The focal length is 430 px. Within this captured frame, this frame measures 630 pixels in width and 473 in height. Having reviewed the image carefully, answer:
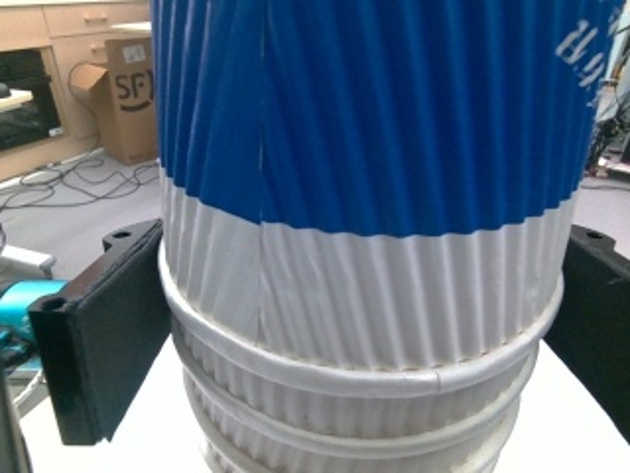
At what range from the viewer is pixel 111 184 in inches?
88.33

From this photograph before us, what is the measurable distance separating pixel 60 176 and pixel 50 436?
2340 millimetres

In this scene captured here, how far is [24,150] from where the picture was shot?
2279mm

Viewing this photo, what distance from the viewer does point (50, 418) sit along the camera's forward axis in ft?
1.195

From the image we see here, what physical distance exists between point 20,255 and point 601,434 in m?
1.762

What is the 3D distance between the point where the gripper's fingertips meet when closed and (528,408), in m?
0.352

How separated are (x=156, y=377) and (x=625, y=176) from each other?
2.854 m

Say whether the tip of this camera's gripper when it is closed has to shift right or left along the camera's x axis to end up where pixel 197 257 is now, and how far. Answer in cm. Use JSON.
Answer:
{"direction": "left", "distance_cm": 2.4}

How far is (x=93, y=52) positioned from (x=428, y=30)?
9.481ft

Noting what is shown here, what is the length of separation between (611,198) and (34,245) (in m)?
2.756

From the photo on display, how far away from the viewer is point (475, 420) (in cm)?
6.1

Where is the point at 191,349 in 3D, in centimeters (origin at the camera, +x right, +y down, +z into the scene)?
(-1.9, 1.8, 6.7)

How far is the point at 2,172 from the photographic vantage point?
2.213m

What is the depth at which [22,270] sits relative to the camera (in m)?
1.569

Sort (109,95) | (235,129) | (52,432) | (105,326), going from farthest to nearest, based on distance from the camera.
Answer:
(109,95)
(52,432)
(105,326)
(235,129)

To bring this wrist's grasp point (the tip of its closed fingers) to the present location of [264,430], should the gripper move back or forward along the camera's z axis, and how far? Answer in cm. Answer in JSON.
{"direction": "back", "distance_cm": 5.3}

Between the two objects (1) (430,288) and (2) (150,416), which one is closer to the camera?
(1) (430,288)

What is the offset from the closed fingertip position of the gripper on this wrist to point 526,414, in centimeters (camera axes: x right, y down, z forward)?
(17.7, 14.9, 26.0)

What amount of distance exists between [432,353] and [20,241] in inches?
82.46

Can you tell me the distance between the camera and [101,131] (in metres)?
2.503

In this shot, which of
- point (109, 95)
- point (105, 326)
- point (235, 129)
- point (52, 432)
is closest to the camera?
point (235, 129)

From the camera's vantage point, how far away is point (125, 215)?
1.948 metres

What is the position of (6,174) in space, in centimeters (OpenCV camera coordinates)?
(-163.4, -32.9, 223.5)

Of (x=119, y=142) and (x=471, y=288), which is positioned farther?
(x=119, y=142)

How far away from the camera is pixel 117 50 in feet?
7.112

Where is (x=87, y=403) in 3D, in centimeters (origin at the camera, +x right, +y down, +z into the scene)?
(-3.5, 2.6, 6.5)
